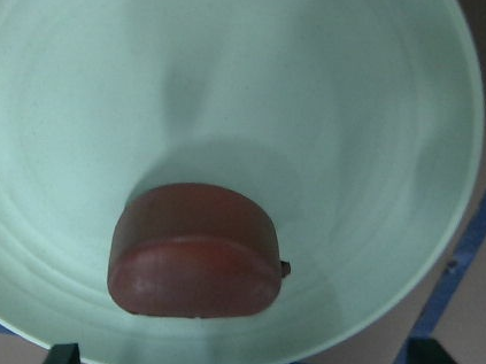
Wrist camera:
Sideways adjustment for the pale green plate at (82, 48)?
Roughly 51 millimeters left for the pale green plate.
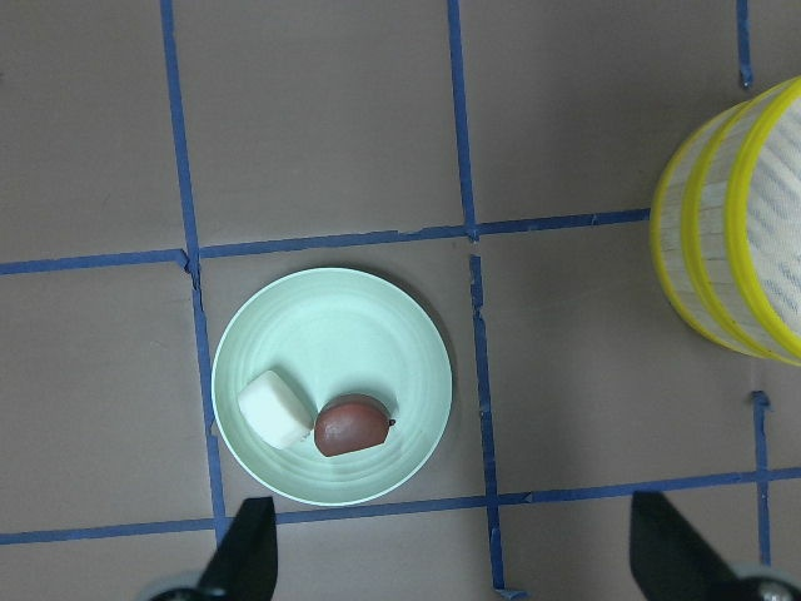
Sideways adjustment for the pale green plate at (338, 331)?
Roughly 72 millimeters left for the pale green plate.
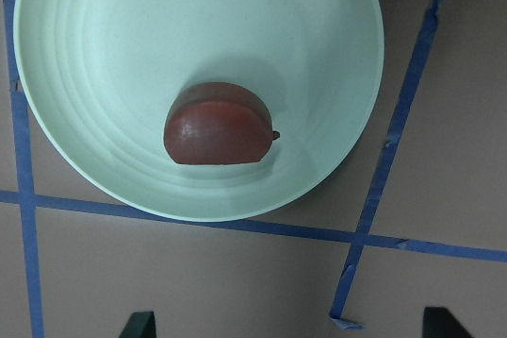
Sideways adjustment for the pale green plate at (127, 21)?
Roughly 84 millimeters left for the pale green plate.
